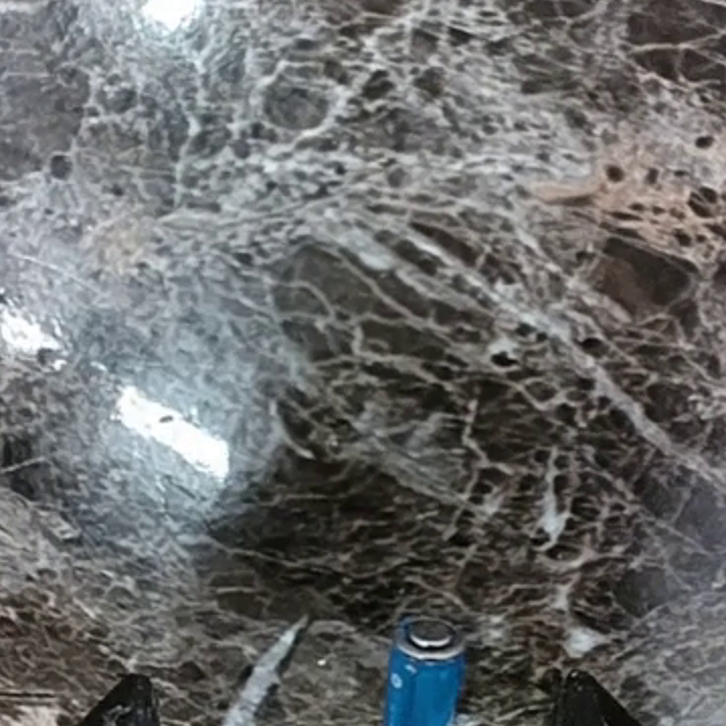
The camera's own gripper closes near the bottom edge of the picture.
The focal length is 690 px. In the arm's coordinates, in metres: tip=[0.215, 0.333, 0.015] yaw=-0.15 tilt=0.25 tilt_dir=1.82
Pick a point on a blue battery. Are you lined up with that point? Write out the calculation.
Blue battery: pixel (427, 662)
Where the gripper would land: (359, 689)
Offset right in the image ≈ 0.010 m
Offset up in the image ≈ 0.012 m
Image right, in the arm's axes = (cos(yaw), sin(yaw)) = (cos(-0.15), sin(-0.15)) = (0.989, -0.149)
Image up, in the arm's axes = (-sin(yaw), cos(yaw)) = (0.149, 0.989)
Move = offset right × image right + offset up × image up = 0.010 × (0.989, -0.149) + 0.012 × (0.149, 0.989) = (0.012, 0.010) m
Goal = tip + move = (0.215, 0.333) + (0.012, 0.010) = (0.227, 0.343) m
Length of the move = √(0.012² + 0.010²) = 0.016 m
Lined up (within 0.02 m)? 0.016 < 0.02, so yes
